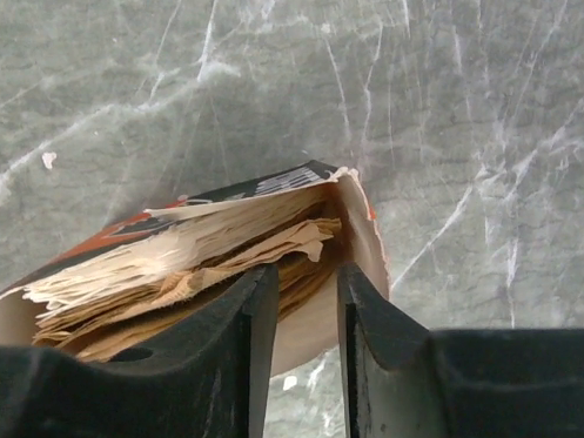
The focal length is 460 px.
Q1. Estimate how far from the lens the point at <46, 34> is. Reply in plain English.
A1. Along the camera's viewing axis, the point at <46, 34> is 25.6 centimetres out.

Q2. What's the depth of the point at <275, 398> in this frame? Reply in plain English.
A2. The z-distance from the camera to the point at <275, 398> is 29.8 centimetres.

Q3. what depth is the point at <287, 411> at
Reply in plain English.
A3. From the viewpoint of this photo, the point at <287, 411> is 29.9 centimetres away.

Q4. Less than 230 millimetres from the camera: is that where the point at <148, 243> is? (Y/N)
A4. Y.

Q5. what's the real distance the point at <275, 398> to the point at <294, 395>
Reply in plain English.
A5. A string stretched from the point at <275, 398> to the point at <294, 395> would measure 1.2 centimetres.

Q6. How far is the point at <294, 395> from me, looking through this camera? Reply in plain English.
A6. Seen from the camera, the point at <294, 395> lies at a depth of 29.7 centimetres.

